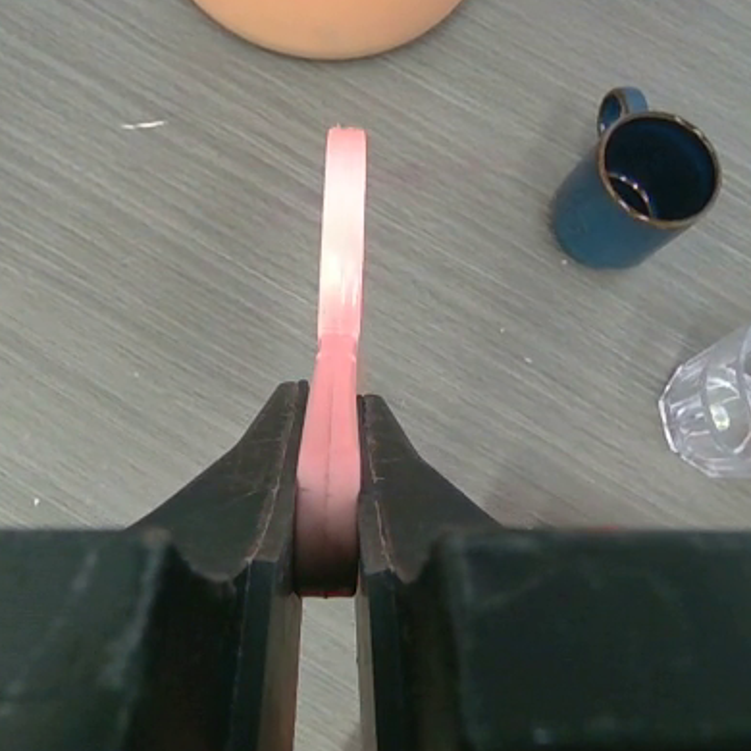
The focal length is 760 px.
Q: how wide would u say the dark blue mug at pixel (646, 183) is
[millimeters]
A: That'd be about 65 mm.
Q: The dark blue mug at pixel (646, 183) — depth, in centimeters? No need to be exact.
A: 42 cm, roughly.
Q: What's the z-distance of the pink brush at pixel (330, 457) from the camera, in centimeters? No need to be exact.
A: Looks like 11 cm.
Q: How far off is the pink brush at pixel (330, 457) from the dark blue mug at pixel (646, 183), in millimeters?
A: Straight line: 366 mm.
